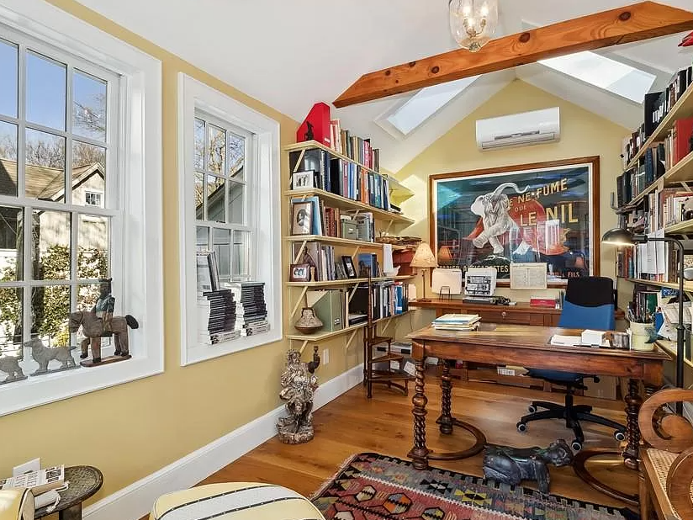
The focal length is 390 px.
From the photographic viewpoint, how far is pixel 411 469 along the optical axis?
2162mm

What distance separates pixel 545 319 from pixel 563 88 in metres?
2.18

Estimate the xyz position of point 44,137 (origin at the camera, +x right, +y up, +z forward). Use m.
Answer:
(-1.26, 0.51, 1.74)

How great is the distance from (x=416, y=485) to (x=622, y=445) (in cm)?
136

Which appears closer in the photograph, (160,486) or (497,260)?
(160,486)

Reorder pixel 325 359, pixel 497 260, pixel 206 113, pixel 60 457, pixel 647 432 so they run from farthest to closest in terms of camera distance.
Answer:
pixel 497 260, pixel 325 359, pixel 206 113, pixel 60 457, pixel 647 432

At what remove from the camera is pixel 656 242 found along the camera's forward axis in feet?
7.95

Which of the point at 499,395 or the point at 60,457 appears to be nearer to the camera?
the point at 60,457

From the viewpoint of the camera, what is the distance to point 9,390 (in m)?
1.51

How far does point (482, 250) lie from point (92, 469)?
3.61 meters

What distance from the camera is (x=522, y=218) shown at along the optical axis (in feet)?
12.7

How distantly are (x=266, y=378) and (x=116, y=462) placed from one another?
1.02m

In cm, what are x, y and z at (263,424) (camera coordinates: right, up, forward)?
(-54, -110, 263)

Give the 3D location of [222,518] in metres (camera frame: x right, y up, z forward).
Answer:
(-0.37, -0.79, 1.22)

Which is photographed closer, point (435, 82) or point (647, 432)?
point (647, 432)

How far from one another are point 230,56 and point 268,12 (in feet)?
1.10

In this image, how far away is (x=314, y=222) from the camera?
2.89m

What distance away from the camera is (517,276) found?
3.87 meters

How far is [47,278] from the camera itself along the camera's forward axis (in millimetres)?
1721

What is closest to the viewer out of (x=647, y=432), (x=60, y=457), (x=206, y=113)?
(x=647, y=432)

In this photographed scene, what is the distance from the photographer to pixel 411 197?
448 cm

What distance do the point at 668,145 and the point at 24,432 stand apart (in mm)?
3487

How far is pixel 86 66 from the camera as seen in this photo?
1.86 meters
